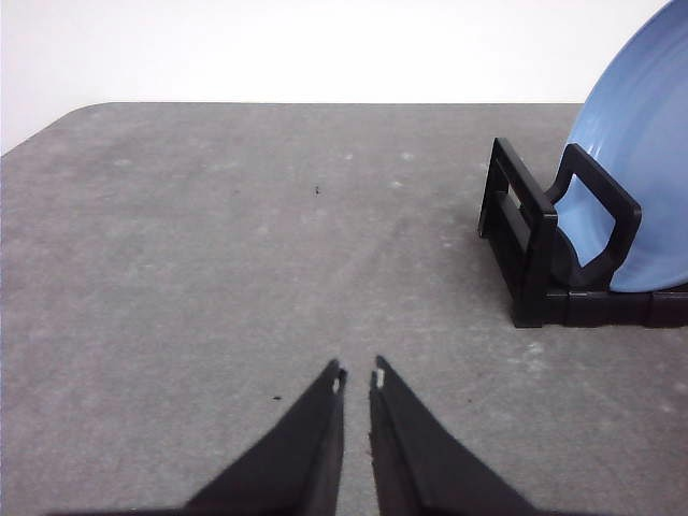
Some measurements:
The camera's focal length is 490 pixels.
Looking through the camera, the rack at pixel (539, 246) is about 27.8 cm away.
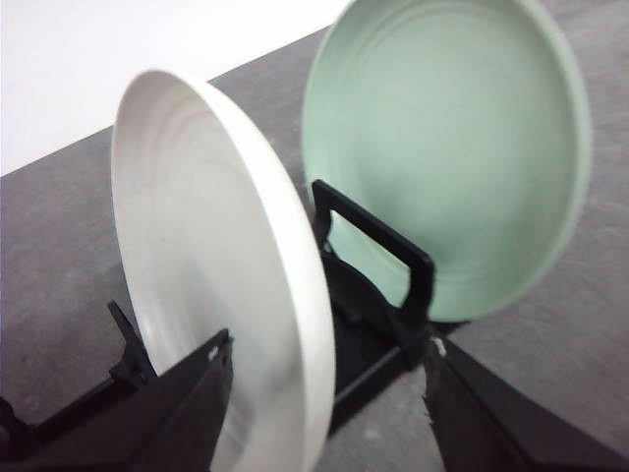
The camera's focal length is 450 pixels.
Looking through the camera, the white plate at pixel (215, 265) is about 23.8 cm away.
